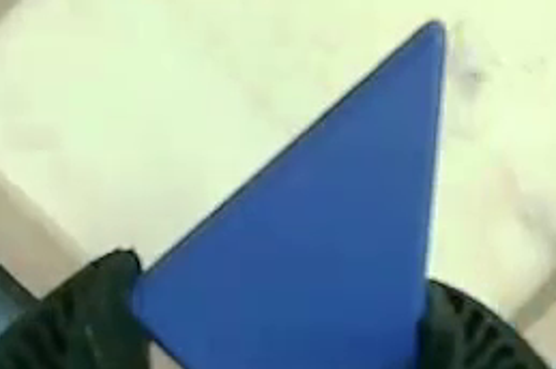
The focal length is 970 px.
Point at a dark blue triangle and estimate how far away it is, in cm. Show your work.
Position in the image: (290, 303)
Opposite edges: (152, 268), (423, 293)
Size in pixels = sqrt((423 - 152)^2 + (293 - 268)^2) = 272 px
Actual size ≈ 3.1 cm
Depth = focal length * actual size / size in pixels = 970 * 3.1 / 272 = 11.1 cm
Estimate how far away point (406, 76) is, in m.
0.109
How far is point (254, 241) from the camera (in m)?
0.108
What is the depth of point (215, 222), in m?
0.108
